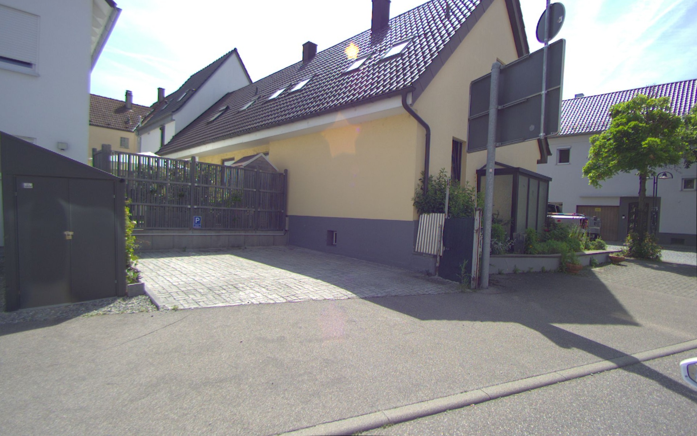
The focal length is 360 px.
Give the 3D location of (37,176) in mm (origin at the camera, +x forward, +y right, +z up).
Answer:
(4443, -3902, 531)

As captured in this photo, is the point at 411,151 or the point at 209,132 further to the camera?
the point at 209,132

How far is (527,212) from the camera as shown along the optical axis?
34.7 feet

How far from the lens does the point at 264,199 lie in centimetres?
1124

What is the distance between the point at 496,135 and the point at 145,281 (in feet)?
22.3

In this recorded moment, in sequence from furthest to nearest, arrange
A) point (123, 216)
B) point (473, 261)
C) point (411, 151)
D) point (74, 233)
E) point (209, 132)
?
point (209, 132)
point (411, 151)
point (473, 261)
point (123, 216)
point (74, 233)

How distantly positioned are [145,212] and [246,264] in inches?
133

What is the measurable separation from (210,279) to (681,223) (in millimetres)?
24781

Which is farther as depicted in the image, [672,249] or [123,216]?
[672,249]

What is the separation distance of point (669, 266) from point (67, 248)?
14.2 m

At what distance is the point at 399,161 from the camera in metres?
8.46

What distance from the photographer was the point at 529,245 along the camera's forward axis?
9.23 metres

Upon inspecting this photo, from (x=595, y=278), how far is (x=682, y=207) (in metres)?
17.3

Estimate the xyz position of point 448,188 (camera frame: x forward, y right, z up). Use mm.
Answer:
(8039, 2178, 690)

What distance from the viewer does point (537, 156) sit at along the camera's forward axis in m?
14.0

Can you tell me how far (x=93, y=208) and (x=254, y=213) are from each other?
243 inches

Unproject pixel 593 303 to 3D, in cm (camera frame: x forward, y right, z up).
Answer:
(612, 415, -136)

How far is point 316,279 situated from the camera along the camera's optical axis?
6.53 m

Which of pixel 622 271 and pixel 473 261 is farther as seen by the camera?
pixel 622 271

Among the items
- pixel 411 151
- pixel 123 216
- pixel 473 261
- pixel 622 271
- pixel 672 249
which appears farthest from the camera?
pixel 672 249

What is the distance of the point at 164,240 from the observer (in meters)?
9.29

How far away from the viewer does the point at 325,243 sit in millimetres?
10319

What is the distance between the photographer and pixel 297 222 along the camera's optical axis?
36.9 ft
